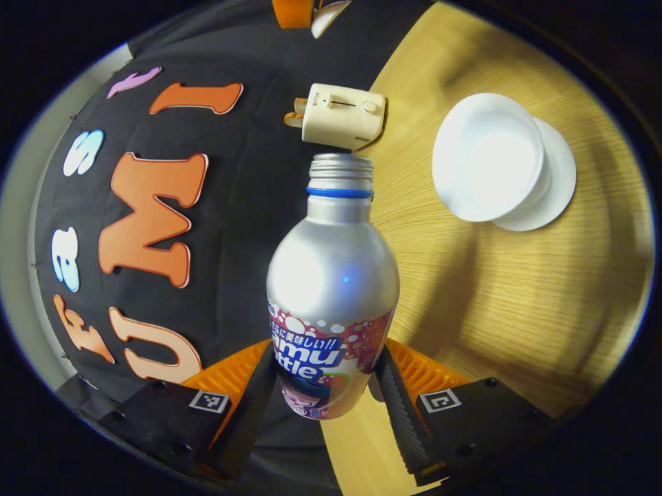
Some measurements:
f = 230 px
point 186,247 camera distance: 0.448 meters.
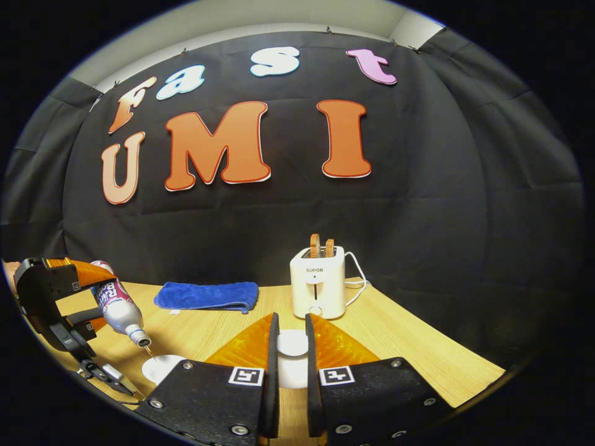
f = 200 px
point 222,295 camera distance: 0.515 meters.
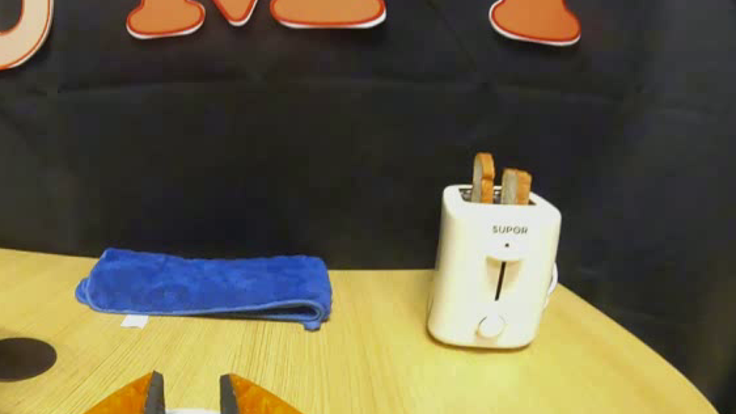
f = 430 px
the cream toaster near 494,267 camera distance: 0.393 meters.
